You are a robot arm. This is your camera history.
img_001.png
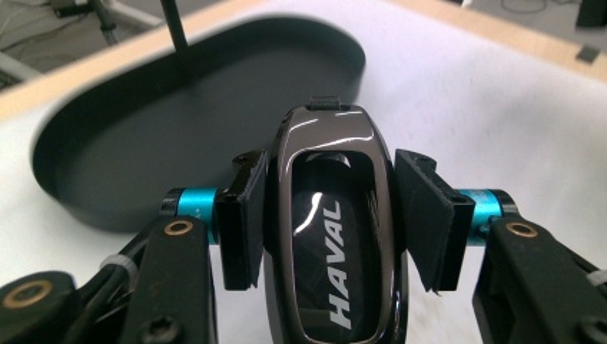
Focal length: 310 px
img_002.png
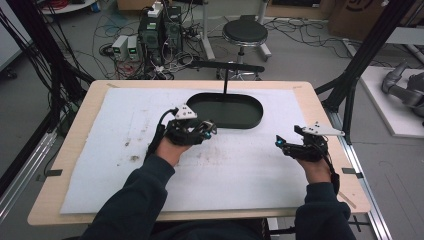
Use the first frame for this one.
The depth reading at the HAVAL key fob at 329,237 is 9 cm.
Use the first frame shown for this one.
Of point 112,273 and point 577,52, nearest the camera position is point 112,273.
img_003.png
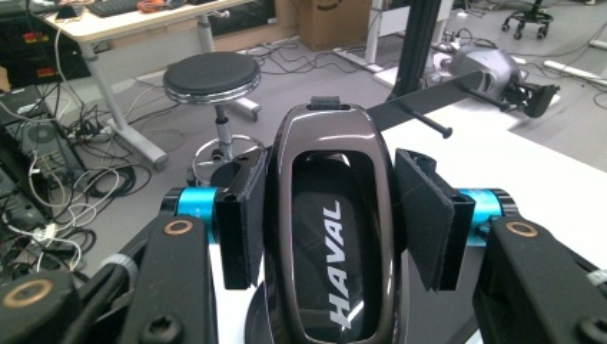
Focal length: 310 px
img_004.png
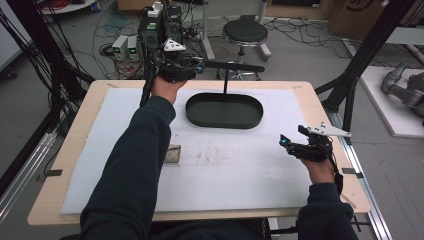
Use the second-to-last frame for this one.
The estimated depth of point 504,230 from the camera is 7 cm.
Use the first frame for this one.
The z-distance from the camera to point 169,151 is 26 cm.
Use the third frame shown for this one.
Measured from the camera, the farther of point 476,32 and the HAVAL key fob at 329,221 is point 476,32.
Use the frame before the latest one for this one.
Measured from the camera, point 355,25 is 255 cm away.
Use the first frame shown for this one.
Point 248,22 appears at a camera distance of 34 cm.
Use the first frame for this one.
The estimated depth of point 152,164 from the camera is 25 cm.
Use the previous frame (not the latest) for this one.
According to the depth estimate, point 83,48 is 127 cm from the camera.
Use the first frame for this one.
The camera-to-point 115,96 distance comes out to 27 cm.
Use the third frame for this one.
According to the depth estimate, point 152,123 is 172 cm from the camera.
